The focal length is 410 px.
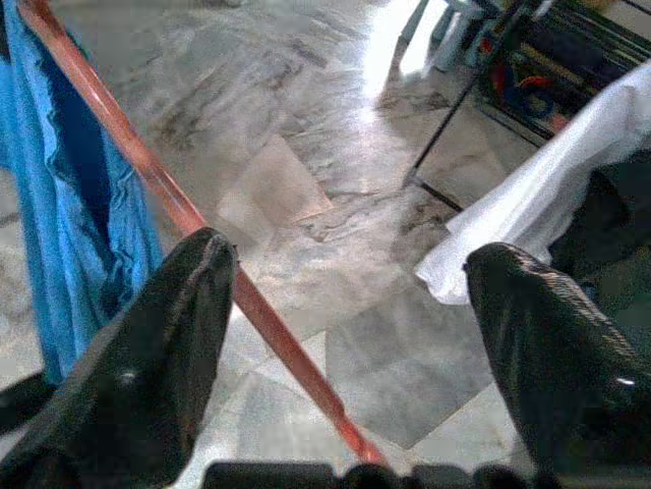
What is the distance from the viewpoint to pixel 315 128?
1328 mm

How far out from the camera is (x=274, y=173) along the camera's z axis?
1157 millimetres

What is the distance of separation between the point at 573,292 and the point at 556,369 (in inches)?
0.59

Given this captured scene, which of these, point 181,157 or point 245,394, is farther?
point 181,157

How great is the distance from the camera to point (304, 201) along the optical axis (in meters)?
1.127

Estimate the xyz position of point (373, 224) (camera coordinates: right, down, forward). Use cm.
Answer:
(13.5, -4.7, 115.1)

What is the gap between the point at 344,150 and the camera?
4.290 ft

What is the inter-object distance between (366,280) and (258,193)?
0.366m

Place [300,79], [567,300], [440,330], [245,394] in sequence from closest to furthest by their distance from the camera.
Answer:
1. [567,300]
2. [245,394]
3. [440,330]
4. [300,79]

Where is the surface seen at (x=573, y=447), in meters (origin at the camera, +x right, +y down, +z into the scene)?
(0.038, 0.032, 0.064)

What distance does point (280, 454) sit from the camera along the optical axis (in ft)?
2.457

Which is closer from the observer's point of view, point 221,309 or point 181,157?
point 221,309

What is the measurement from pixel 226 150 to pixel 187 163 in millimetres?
121

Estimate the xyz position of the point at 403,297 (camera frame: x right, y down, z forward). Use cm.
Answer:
(19.5, 14.0, 103.0)

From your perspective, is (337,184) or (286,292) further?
(337,184)

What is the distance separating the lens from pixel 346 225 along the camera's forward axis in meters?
1.119

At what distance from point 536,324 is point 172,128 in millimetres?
1214

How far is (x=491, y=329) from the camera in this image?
0.293 feet

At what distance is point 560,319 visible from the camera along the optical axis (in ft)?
0.224

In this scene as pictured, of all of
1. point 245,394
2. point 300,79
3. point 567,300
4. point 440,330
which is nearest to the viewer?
point 567,300

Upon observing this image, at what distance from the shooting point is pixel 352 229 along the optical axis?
3.666 ft

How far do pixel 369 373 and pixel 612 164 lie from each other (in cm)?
58.8

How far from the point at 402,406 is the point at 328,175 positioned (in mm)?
661
